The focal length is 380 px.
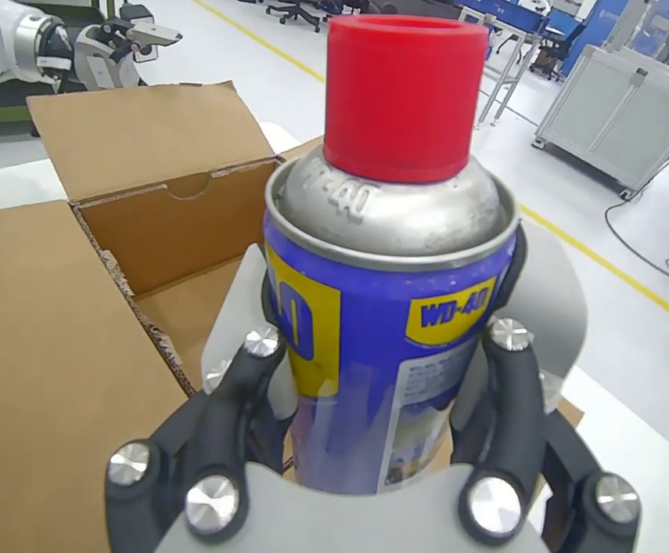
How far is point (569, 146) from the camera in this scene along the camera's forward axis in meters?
2.986

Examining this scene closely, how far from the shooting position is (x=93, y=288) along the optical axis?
0.289 meters

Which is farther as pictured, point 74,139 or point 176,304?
point 176,304

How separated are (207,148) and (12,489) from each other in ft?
1.138

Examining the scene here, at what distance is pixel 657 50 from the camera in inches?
102.83

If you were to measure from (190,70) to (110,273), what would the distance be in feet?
9.289

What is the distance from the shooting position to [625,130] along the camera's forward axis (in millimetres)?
2644

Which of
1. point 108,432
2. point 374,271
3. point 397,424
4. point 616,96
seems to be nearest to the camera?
point 374,271

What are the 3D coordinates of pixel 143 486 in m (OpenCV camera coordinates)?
(-0.036, 0.039, 0.073)

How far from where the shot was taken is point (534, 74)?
4.869 metres

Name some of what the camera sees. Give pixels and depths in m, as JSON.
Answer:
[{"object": "spray can", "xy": [392, 287], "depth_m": 0.077}, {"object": "box", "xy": [37, 309], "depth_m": 0.265}]

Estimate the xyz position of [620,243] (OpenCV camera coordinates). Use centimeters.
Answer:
(184.7, -20.2, 223.0)

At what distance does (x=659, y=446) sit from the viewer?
48.1 cm

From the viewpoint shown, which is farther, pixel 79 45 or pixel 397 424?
pixel 79 45

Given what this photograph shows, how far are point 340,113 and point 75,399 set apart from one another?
0.806 ft

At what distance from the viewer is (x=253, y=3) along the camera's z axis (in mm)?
4253

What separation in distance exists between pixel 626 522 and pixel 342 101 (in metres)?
0.095

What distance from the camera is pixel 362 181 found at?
0.261 ft
